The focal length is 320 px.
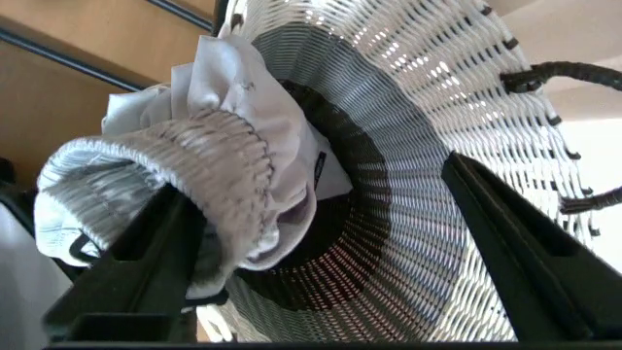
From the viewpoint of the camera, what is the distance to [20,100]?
0.491m

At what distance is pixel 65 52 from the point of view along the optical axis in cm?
50.0

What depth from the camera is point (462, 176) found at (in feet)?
0.461

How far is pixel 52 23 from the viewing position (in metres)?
0.488

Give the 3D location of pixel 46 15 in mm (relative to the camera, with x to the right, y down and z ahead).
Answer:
(-411, -252, 484)

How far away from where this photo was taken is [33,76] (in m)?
0.491

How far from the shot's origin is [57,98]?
19.95 inches

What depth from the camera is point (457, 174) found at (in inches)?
5.67

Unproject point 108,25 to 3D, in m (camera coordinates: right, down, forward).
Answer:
(-0.332, -0.248, 0.513)

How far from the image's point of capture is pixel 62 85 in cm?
50.5

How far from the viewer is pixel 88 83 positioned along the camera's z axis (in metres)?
0.517

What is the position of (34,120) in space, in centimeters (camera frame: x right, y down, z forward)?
(-44.5, -9.1, 50.1)
